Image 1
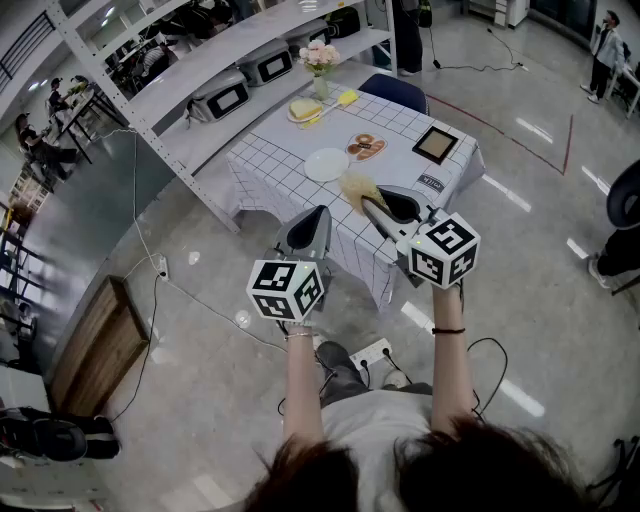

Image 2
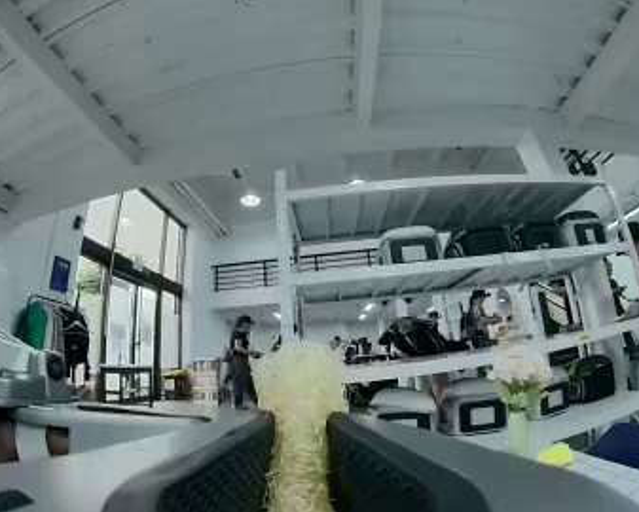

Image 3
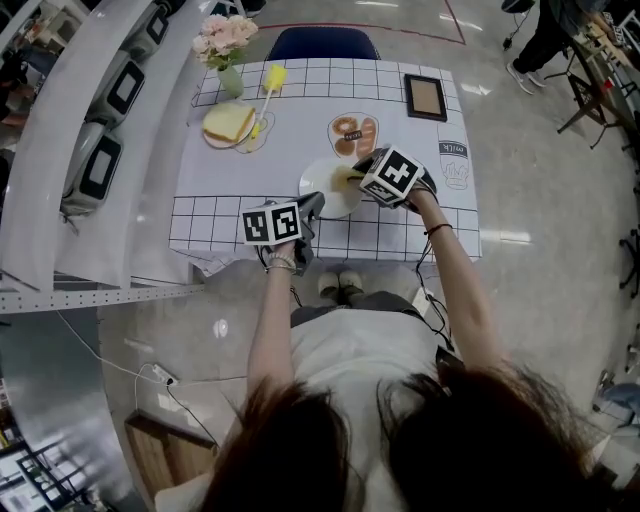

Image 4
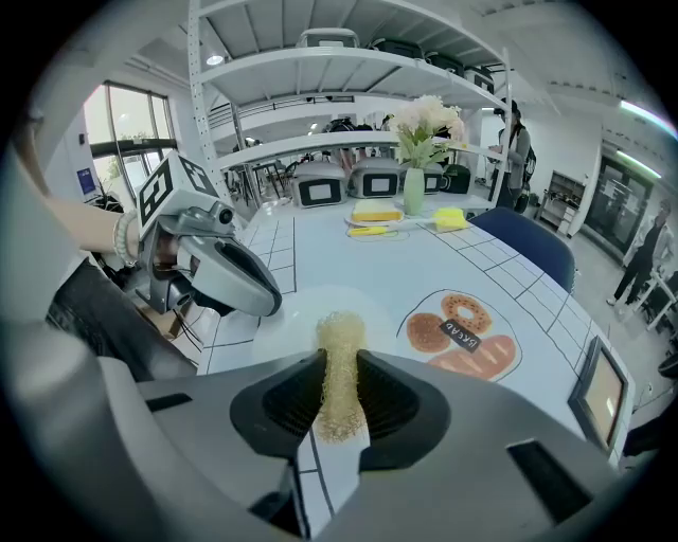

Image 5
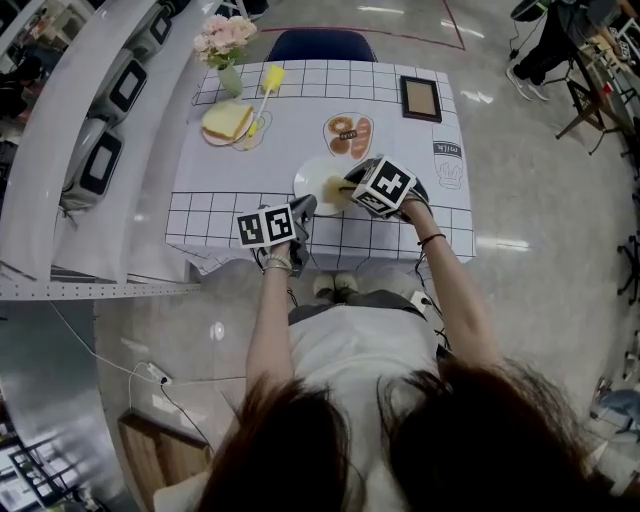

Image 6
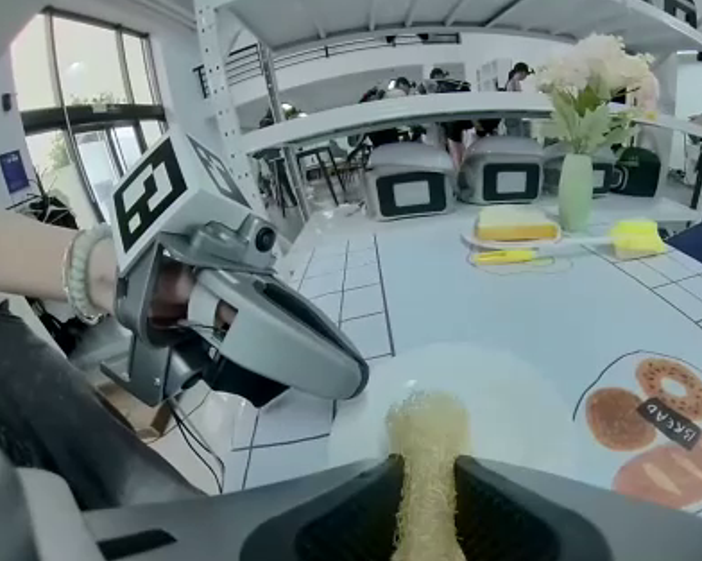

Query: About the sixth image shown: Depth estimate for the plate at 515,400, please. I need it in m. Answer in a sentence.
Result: It's 0.14 m away.
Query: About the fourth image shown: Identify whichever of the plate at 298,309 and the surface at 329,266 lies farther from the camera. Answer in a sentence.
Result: It would be the surface at 329,266.
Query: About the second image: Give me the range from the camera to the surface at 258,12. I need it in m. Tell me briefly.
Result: About 1.38 m.
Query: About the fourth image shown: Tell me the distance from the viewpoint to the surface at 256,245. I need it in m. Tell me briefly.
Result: About 0.37 m from the camera.
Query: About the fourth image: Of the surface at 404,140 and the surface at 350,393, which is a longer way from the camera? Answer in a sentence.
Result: It's the surface at 404,140.
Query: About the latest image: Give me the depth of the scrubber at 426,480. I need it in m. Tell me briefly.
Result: 0.08 m or so.
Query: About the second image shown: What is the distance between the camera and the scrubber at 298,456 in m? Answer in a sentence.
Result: It's roughly 0.10 m from the lens.
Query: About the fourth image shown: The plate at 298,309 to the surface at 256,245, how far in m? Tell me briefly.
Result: Best guess: 0.26 m.
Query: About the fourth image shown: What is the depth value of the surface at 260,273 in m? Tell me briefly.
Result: Approximately 0.15 m.
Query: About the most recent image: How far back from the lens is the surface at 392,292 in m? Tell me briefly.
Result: Somewhere near 0.32 m.
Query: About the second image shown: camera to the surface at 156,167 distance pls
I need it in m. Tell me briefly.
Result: Maybe 2.23 m.
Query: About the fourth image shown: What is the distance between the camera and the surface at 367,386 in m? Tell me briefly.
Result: About 0.09 m from the camera.
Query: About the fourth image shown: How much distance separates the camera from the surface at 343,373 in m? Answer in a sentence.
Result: The depth is 0.10 m.
